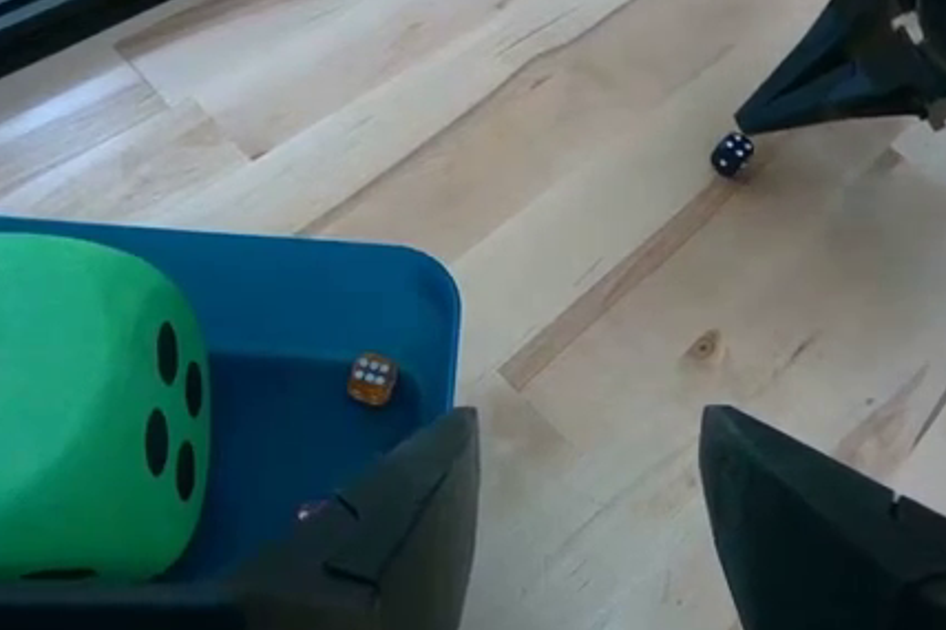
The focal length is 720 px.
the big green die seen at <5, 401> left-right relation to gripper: Left
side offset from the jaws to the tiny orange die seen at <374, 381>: Left: 2.5 inches
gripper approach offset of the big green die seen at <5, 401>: 1.7 inches
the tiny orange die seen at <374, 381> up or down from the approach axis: Down
